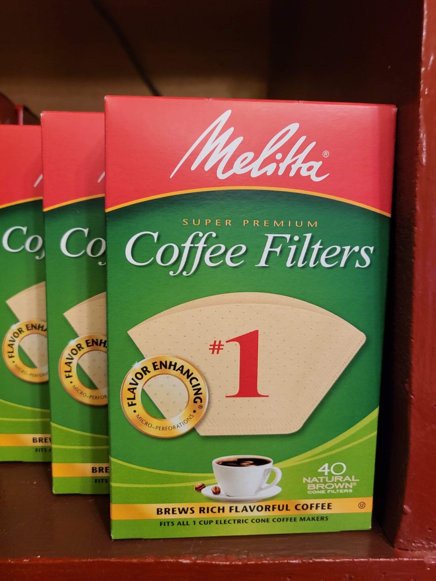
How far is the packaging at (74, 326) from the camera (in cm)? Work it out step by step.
Endpoints: (72, 111), (79, 493)
Real size ≈ 14.6 cm
Apparent size = √((79 − 72)² + (493 − 111)²) = 382 px
Focal length ≈ 440 px
Depth = focal length × real size / apparent size = 440 × 14.6 / 382 = 16.8 cm
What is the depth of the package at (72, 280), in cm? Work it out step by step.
Endpoints: (72, 113), (79, 494)
Real size ≈ 14.6 cm
Apparent size = √((79 − 72)² + (494 − 113)²) = 381 px
Depth = focal length × real size / apparent size = 440 × 14.6 / 381 = 16.9 cm
